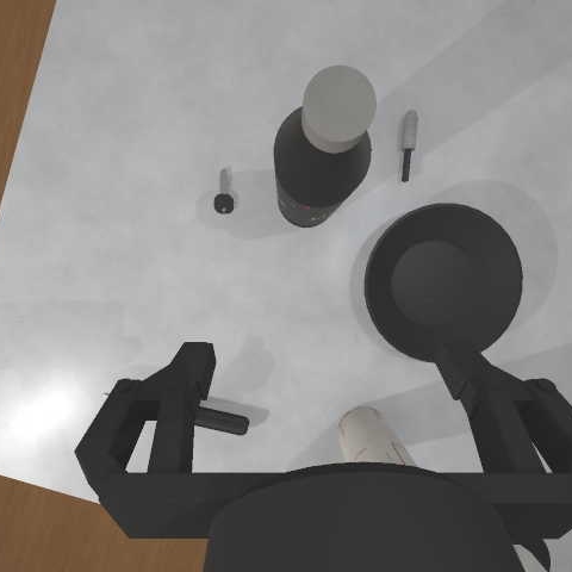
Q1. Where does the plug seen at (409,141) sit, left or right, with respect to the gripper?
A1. Should be right.

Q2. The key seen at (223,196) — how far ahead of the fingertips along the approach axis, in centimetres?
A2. Approximately 21.4 centimetres.

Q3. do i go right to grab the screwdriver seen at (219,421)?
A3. No.

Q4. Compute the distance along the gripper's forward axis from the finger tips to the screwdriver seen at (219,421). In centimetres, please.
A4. The screwdriver seen at (219,421) is 9.2 centimetres ahead.

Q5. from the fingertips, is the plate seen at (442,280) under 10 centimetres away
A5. No.

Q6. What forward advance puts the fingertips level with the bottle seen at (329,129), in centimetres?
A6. Around 6.0 centimetres forward.

